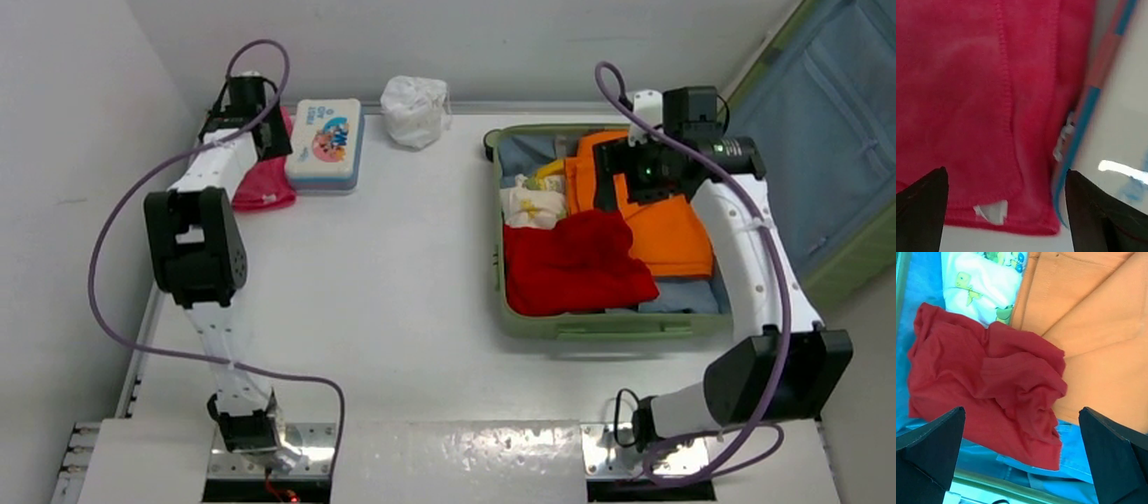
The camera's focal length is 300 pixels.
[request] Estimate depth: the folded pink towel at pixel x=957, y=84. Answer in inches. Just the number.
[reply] 9
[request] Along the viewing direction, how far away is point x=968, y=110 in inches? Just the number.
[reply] 9
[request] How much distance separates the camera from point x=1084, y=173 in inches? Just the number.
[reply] 7
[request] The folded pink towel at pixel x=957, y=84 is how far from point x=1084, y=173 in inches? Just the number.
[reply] 4
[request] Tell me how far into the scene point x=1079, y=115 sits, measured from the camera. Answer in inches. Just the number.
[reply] 7
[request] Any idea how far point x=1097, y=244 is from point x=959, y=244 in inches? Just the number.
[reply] 8
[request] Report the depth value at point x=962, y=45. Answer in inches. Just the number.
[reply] 9
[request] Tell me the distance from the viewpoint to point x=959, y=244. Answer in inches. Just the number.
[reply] 10
